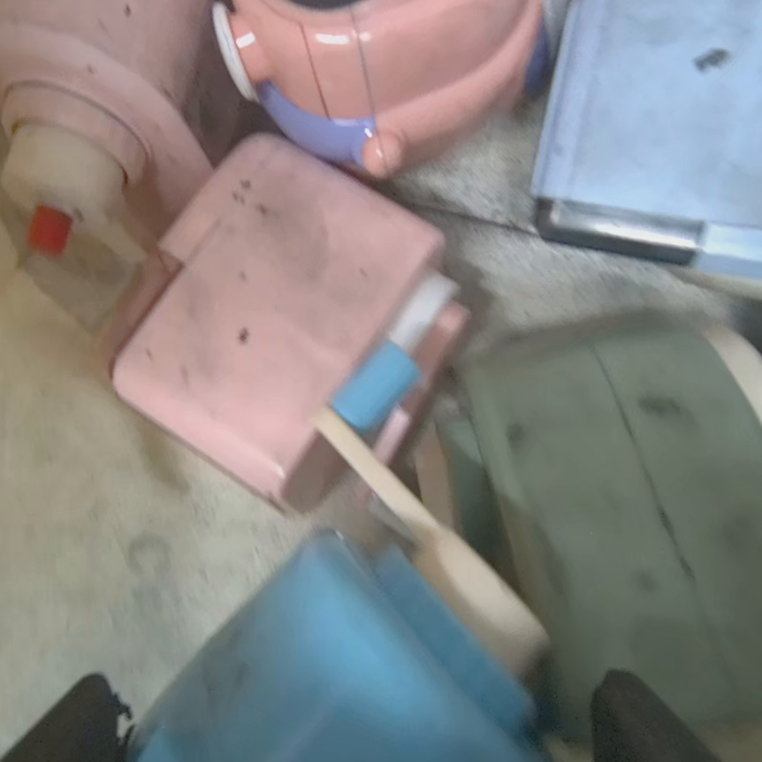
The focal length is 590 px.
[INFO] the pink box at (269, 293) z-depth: 15 cm.
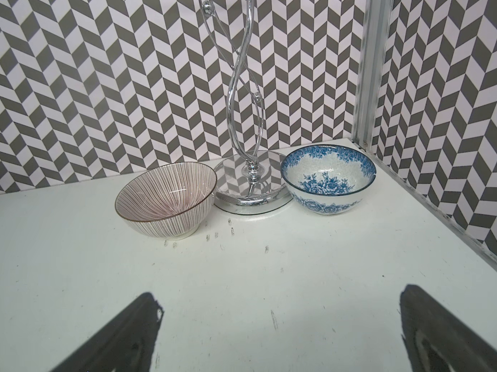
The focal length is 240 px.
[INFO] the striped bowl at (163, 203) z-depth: 37 cm.
